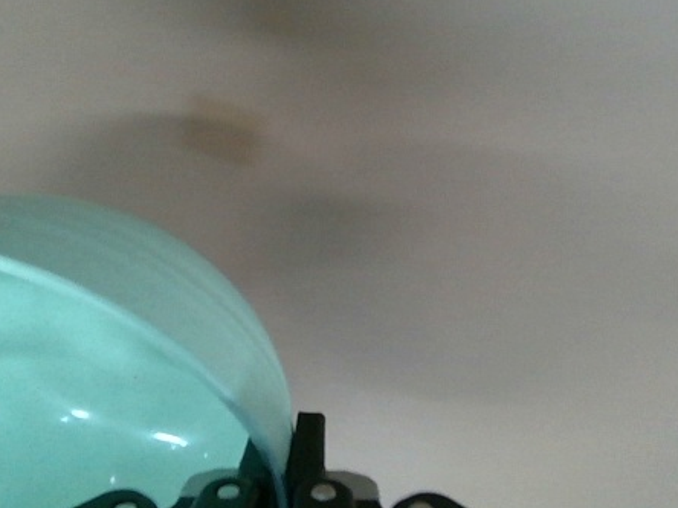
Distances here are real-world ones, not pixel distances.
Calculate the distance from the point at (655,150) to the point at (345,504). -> Between the point at (655,150) and the point at (345,504), the distance is 18.4 cm.
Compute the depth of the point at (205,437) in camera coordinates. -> The range from the camera to the point at (205,437) is 19.2 cm.
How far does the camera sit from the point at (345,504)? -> Measured from the camera, the point at (345,504) is 11.6 cm away.
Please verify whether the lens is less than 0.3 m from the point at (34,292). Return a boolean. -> True
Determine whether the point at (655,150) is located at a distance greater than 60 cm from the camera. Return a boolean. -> False
